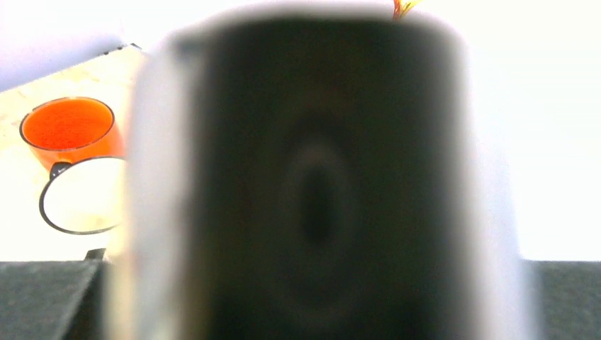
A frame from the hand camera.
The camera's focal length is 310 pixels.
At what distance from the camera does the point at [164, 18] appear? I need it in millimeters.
542mm.
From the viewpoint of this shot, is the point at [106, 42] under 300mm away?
No.
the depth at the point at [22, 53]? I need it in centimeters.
49.5cm.
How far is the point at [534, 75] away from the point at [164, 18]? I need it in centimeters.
56.8cm.
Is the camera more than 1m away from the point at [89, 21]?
No.
